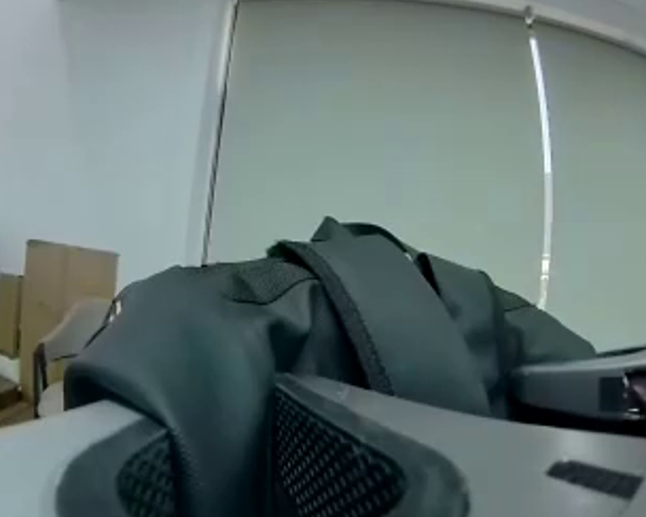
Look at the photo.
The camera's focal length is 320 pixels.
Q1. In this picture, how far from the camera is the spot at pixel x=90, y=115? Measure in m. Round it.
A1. Close to 1.29 m.

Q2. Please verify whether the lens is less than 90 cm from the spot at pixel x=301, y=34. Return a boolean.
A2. False

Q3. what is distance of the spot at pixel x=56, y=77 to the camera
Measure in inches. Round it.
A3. Approximately 50 in.

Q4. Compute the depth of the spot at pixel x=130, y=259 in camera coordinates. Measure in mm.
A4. The depth is 1329 mm.

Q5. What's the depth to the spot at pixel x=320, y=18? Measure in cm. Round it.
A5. It's about 145 cm away.

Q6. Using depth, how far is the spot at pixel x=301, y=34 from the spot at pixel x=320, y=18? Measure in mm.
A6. Around 151 mm, point to point.

